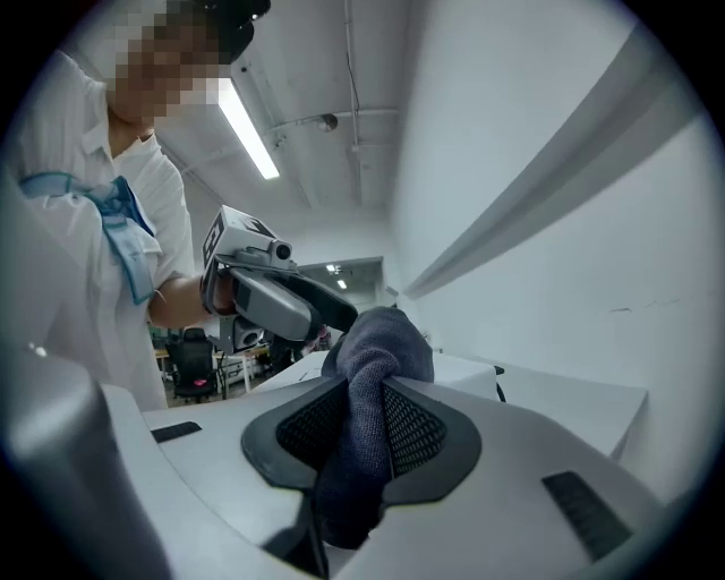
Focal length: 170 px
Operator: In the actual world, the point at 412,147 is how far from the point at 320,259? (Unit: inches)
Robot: About 81.2 inches apart.
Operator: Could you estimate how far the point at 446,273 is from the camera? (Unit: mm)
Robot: It's 1379 millimeters away.
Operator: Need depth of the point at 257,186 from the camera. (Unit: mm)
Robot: The camera is 2292 millimeters from the point at 257,186.
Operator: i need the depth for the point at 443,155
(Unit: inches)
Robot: It's about 32.9 inches away.
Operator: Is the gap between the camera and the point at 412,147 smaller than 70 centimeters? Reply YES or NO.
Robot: NO
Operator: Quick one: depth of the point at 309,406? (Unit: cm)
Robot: Around 6.9 centimeters.
